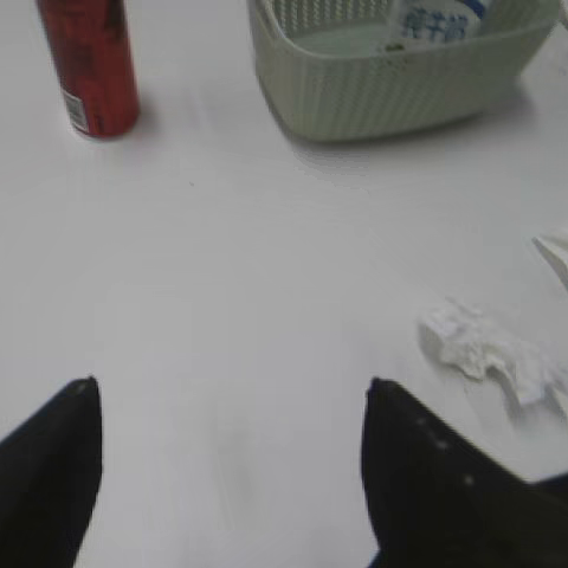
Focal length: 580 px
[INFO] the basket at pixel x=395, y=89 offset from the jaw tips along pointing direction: 31 cm
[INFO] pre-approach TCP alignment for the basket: right: 11 cm and up: 5 cm
